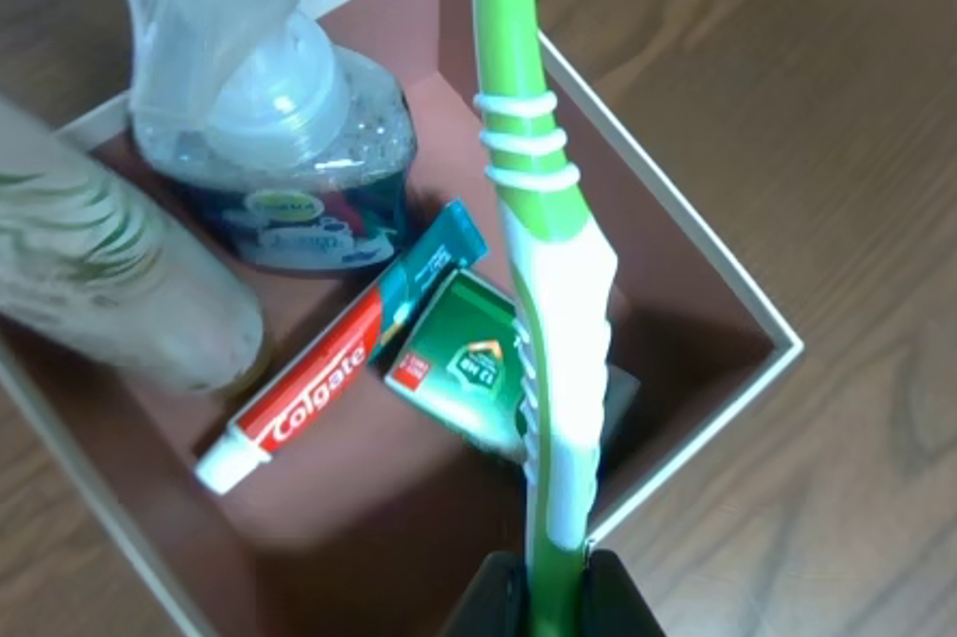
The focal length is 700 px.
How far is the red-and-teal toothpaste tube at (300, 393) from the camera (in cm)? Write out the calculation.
Real size: about 14.2 cm
Endpoints: (208, 486), (471, 223)
Size in the image = sqrt((471 - 208)^2 + (486 - 223)^2) = 372 px
Distance from the camera = focal length * real size / size in the image = 700 * 14.2 / 372 = 26.7 cm
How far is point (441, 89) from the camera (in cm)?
31.9
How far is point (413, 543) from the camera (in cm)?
27.9
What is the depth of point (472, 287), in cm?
27.6
